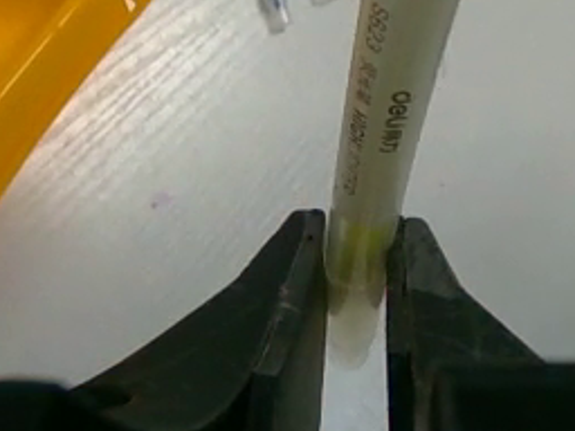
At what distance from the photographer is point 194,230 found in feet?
1.123

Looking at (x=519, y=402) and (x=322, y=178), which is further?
(x=322, y=178)

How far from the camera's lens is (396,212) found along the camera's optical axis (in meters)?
0.125

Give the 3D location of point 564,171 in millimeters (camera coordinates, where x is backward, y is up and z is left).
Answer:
(-427, 22, -138)

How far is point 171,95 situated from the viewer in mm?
346

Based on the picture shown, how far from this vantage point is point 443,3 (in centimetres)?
8.8

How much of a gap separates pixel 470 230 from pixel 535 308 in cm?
5.0

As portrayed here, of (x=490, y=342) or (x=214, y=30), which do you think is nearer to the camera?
(x=490, y=342)

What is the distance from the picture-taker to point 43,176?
12.67 inches

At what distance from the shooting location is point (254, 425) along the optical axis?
3.03 inches

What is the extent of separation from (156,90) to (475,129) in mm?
153

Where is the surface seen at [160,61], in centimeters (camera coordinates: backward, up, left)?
(-34.6, 6.0, 4.9)

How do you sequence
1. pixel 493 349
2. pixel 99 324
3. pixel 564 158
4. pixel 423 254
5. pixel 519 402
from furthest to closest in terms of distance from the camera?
1. pixel 564 158
2. pixel 99 324
3. pixel 423 254
4. pixel 493 349
5. pixel 519 402

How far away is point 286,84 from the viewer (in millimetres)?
368

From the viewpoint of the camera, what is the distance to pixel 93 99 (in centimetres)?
33.3

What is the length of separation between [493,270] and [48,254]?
19.4 centimetres

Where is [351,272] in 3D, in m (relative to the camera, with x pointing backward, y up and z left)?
(-0.137, -0.009, -0.010)

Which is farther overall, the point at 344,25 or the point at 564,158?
the point at 564,158

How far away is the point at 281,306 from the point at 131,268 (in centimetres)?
23.5

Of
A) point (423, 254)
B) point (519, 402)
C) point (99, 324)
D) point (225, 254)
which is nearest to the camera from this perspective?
point (519, 402)

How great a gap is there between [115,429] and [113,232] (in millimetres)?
289

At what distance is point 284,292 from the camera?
0.107 m

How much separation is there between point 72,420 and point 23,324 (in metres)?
0.281
